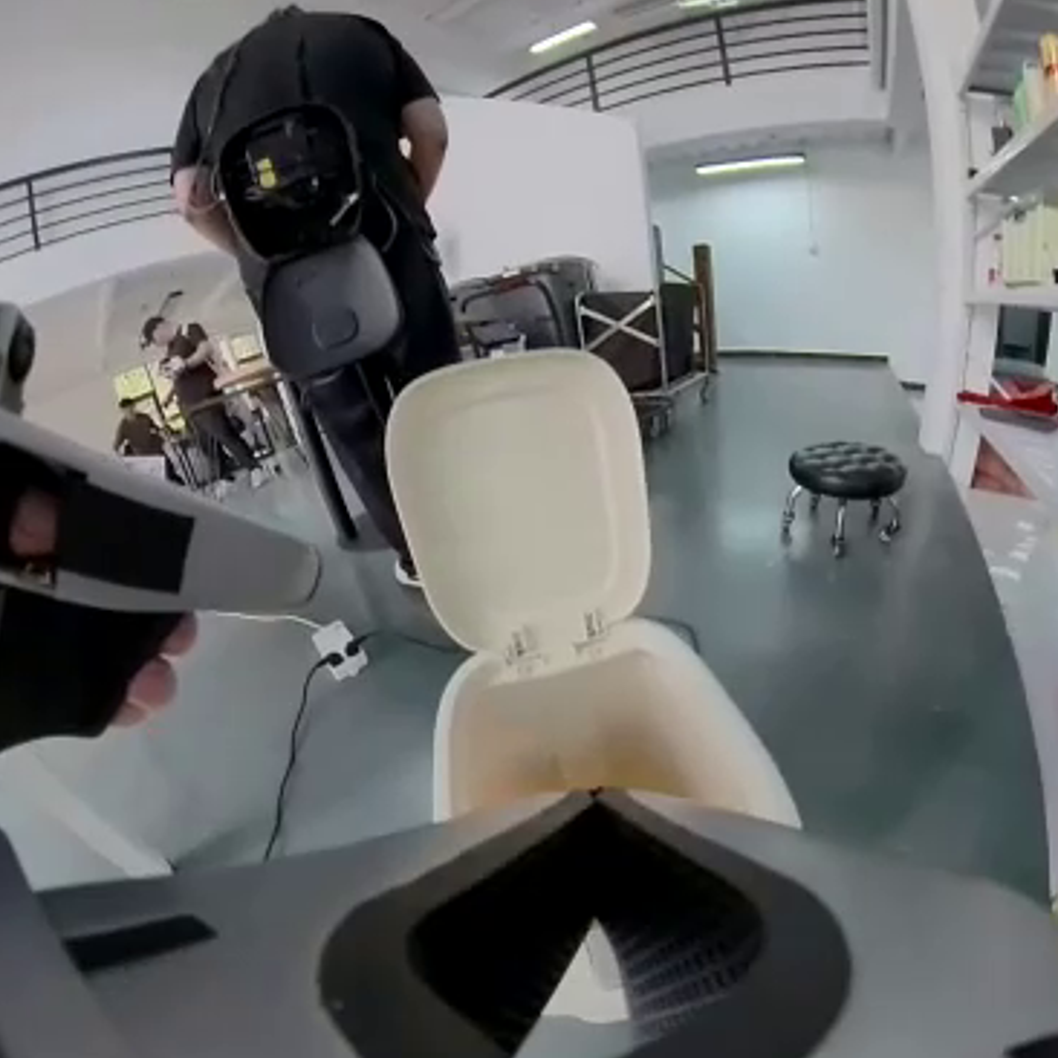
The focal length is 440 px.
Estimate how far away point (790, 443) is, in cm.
195.6
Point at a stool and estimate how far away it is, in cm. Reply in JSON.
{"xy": [839, 469], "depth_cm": 105.3}
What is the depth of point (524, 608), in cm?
37.3
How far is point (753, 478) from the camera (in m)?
1.638
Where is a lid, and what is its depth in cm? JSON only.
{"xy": [513, 458], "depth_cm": 31.8}
